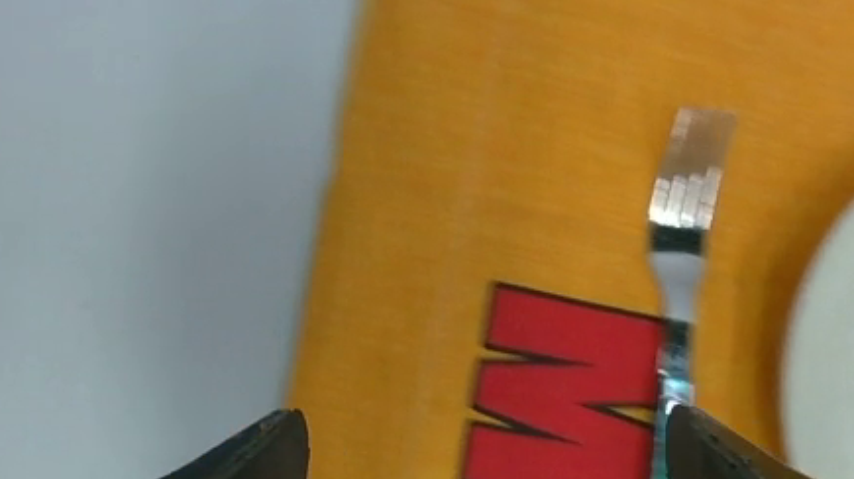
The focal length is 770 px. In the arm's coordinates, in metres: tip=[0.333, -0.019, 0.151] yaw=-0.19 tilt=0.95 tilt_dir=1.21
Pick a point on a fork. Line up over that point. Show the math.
Fork: pixel (674, 330)
Spot straight below the gripper: (405, 403)
Gap right in the image ~ 0.104 m
Gap up in the image ~ 0.027 m
Image right, in the arm's axes = (cos(yaw), sin(yaw)) = (cos(-0.19), sin(-0.19)) = (0.982, -0.189)
Image up, in the arm's axes = (-sin(yaw), cos(yaw)) = (0.189, 0.982)
Move = gap right * image right + gap up * image up = 0.104 * (0.982, -0.189) + 0.027 * (0.189, 0.982) = (0.107, 0.007) m
Target = tip + move = (0.333, -0.019) + (0.107, 0.007) = (0.440, -0.012) m
Length of the move = sqrt(0.107**2 + 0.007**2) = 0.107 m
Lined up already (within 0.02 m)? 0.107 >= 0.02, so no
